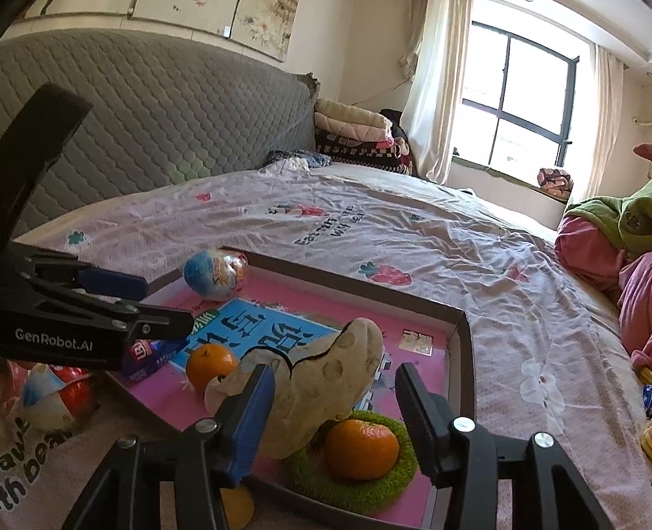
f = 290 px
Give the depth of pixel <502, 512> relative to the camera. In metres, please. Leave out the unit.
0.100
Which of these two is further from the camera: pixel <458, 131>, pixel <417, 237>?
pixel <458, 131>
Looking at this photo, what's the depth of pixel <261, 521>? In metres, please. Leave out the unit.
0.100
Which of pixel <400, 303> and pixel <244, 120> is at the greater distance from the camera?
pixel <244, 120>
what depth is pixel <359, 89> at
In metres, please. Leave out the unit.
2.380
